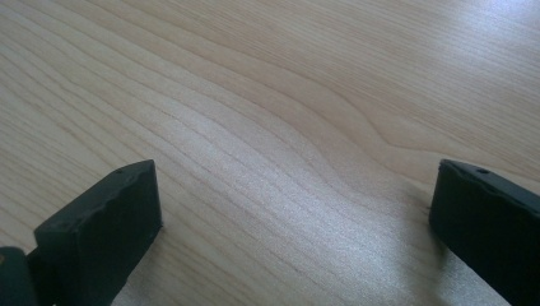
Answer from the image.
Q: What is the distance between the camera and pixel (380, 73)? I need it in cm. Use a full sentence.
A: Seen from the camera, pixel (380, 73) lies at a depth of 12.8 cm.
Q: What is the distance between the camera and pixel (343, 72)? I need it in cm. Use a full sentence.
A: Seen from the camera, pixel (343, 72) lies at a depth of 12.9 cm.
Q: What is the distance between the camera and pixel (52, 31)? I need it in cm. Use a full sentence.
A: Seen from the camera, pixel (52, 31) lies at a depth of 15.1 cm.
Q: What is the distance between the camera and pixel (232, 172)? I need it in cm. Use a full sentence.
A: Seen from the camera, pixel (232, 172) lies at a depth of 10.8 cm.
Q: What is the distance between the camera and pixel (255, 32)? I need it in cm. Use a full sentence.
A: Seen from the camera, pixel (255, 32) lies at a depth of 14.4 cm.
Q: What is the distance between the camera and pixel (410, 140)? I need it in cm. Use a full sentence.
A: Seen from the camera, pixel (410, 140) lies at a depth of 11.1 cm.
